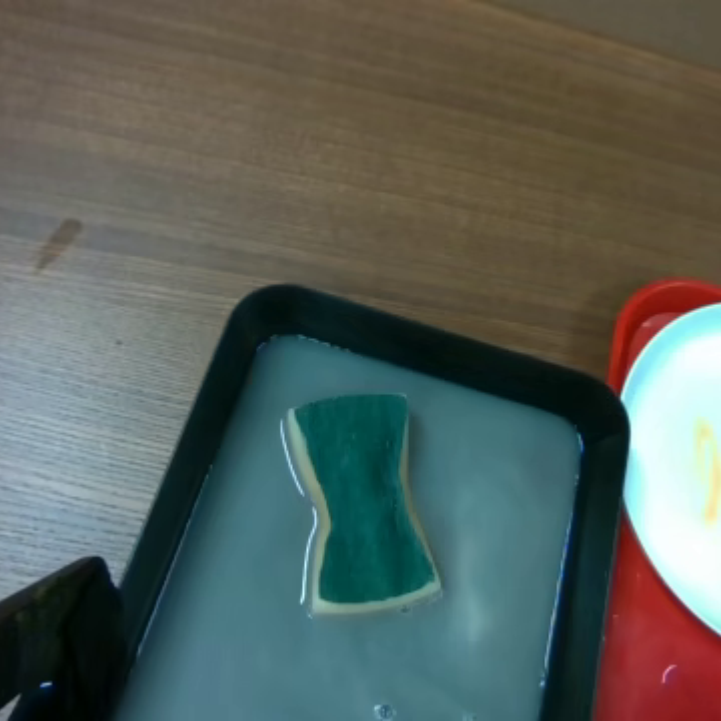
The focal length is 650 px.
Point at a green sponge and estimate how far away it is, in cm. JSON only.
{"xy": [371, 569], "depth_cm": 26.5}
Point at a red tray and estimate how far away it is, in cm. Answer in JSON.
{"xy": [677, 673], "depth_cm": 30.0}
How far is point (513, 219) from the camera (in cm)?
38.2
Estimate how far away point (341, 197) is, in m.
0.367
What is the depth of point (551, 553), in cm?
30.8
